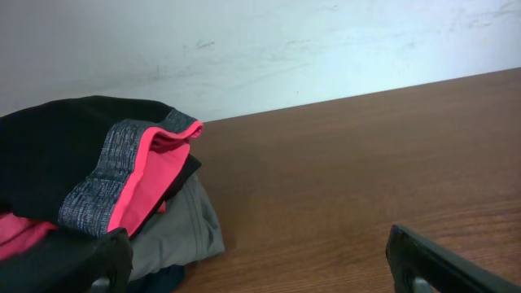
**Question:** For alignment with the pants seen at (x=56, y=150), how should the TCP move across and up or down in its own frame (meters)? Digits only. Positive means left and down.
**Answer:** (0.179, 0.031)

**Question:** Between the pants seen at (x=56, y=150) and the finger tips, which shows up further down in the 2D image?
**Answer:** the finger tips

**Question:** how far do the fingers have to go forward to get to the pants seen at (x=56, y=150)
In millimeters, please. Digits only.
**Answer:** 132

